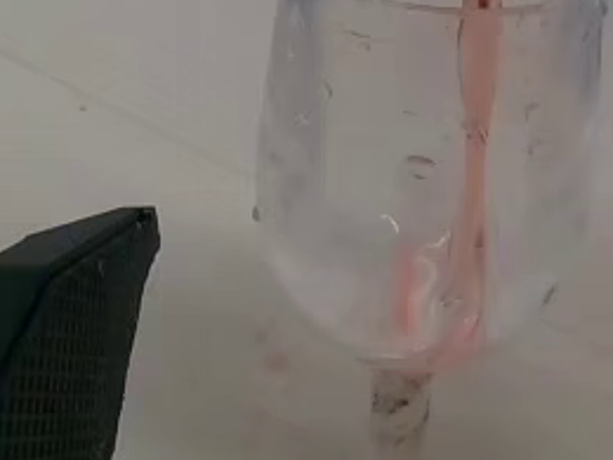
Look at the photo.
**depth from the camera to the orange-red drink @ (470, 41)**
15.5 cm

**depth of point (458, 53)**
15.6 cm

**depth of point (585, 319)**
34.2 cm

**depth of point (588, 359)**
32.4 cm

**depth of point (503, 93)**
16.2 cm

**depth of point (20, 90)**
48.2 cm

